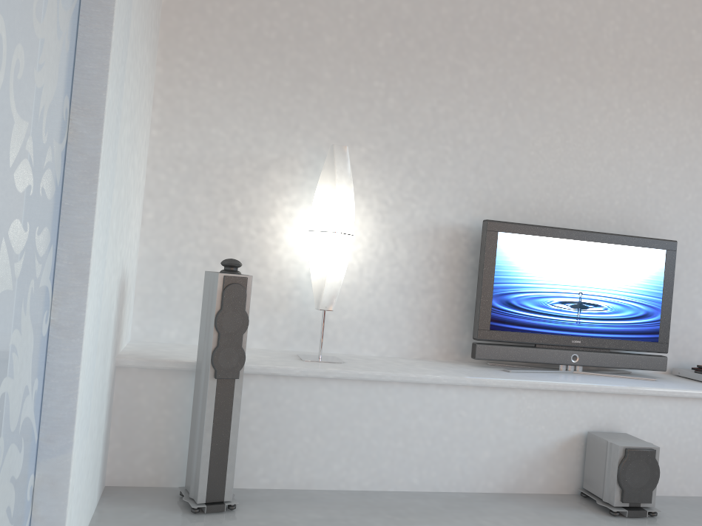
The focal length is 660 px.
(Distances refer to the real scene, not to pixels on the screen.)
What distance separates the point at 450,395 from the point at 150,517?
167cm

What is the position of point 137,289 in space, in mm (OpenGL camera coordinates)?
(-1254, -154, -3845)

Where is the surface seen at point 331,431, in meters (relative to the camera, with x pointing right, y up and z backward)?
(-0.11, -0.90, -3.50)

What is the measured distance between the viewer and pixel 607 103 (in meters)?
4.52

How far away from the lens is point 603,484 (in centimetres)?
360

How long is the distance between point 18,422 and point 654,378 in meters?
3.74

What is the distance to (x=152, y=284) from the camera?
386cm

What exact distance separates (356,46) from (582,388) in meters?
2.48

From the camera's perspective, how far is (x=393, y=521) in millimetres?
3138

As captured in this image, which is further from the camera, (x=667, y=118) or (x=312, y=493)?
(x=667, y=118)

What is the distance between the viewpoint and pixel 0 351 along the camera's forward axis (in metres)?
1.58

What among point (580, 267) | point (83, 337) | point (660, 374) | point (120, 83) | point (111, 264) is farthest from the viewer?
point (660, 374)

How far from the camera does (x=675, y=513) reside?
12.0ft

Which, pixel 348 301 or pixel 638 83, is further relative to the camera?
pixel 638 83

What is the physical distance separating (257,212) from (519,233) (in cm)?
163

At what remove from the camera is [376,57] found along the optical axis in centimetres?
416

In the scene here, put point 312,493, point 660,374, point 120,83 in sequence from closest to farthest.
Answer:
point 120,83, point 312,493, point 660,374

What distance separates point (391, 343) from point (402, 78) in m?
1.70

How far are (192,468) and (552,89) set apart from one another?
3.29m

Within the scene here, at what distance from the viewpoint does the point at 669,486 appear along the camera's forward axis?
397cm

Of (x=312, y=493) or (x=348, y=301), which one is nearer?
(x=312, y=493)

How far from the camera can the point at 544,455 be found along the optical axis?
3779 millimetres

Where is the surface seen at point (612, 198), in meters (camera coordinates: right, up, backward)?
(1.80, 0.45, -4.54)
